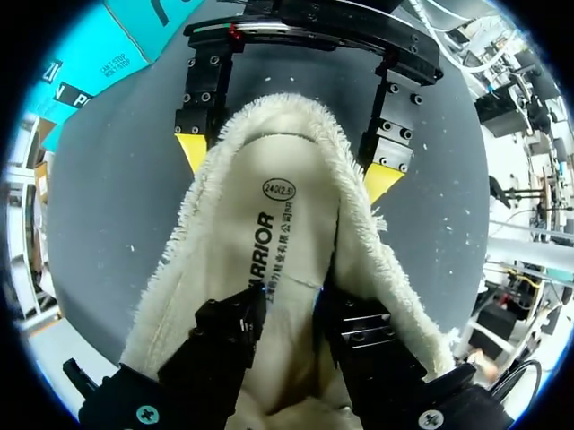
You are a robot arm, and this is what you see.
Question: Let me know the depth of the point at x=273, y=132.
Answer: 9.3cm

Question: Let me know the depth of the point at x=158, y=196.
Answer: 11.3cm

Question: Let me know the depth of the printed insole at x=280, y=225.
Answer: 10.0cm

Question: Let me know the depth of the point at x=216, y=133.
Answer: 8.2cm

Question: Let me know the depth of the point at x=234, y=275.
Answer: 9.5cm

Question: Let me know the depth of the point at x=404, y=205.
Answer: 12.5cm

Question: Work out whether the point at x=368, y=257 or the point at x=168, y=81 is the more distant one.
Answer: The point at x=168, y=81

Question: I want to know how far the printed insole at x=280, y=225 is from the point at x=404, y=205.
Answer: 9.5cm

